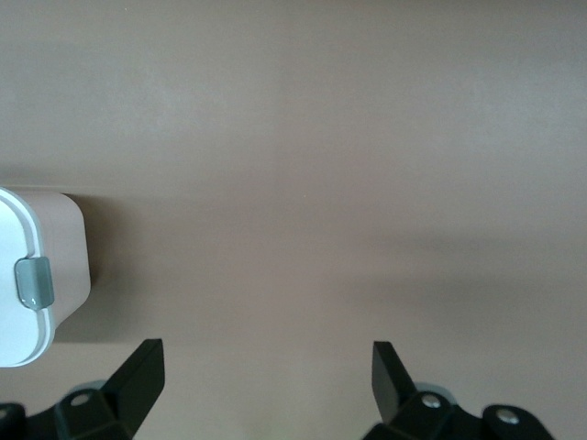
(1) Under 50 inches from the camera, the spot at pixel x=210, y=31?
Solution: yes
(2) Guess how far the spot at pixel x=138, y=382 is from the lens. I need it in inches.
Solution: That's 5 inches.
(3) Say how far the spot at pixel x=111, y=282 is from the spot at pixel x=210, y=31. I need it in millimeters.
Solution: That's roughly 431 millimeters.
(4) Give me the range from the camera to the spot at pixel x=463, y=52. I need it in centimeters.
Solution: The camera is 52 centimeters from the spot at pixel x=463, y=52.
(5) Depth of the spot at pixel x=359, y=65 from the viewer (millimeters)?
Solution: 521 millimeters or so.
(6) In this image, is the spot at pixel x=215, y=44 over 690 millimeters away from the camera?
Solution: no
